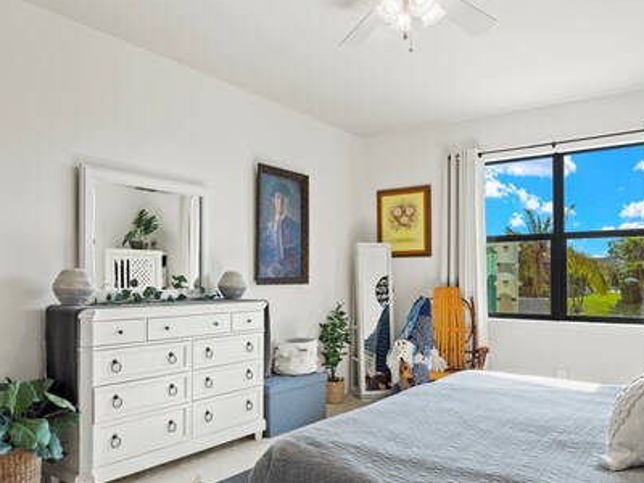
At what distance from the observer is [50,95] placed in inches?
121

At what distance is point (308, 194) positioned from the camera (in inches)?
196

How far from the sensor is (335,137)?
5.46m

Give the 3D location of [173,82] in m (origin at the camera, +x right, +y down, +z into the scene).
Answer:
(-1.05, -1.10, 3.81)

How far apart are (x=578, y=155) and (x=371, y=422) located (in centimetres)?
379

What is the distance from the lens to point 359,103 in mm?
4737

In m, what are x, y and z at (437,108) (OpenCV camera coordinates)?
(1.02, -1.17, 4.89)

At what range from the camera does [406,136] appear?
18.2 ft

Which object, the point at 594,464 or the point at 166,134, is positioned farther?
the point at 166,134

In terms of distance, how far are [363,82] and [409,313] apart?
86.2 inches

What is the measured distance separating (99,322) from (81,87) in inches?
57.2

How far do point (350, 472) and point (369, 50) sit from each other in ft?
9.46

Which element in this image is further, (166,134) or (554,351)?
(554,351)

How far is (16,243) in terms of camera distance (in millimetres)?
2872

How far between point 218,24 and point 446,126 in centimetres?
276

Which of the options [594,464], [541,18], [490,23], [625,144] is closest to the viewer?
[594,464]

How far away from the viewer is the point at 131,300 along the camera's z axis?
3.26m

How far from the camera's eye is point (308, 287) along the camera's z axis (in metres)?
4.99

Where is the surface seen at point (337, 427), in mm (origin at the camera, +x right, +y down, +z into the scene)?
(52, 653, 1835)

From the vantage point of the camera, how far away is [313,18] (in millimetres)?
3168

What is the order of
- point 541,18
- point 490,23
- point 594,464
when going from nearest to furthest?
1. point 594,464
2. point 490,23
3. point 541,18

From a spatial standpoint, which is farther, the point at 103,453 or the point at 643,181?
the point at 643,181

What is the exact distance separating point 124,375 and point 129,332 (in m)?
0.24
